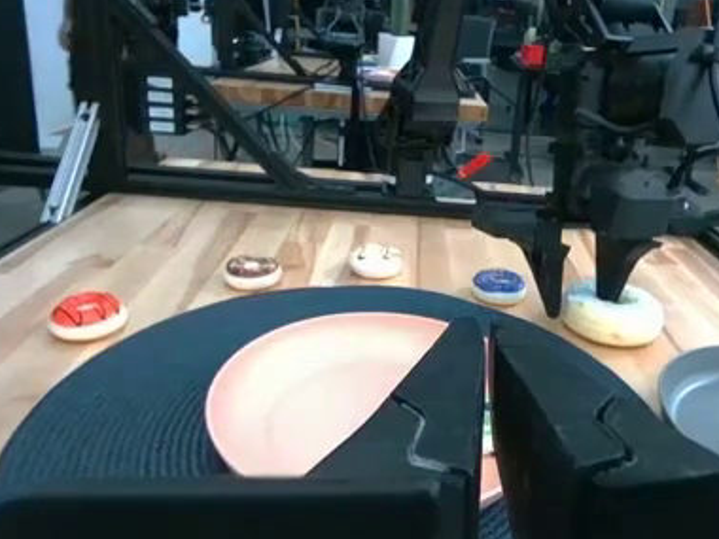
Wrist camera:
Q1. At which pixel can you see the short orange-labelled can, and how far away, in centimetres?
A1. No short orange-labelled can in view, so I can't say.

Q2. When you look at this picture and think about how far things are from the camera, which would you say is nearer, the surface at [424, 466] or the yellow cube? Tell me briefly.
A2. I can't spot any yellow cube.

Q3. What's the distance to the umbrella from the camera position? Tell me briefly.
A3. I can't tell, because I don't see any umbrella.

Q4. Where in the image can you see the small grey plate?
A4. [706, 390]

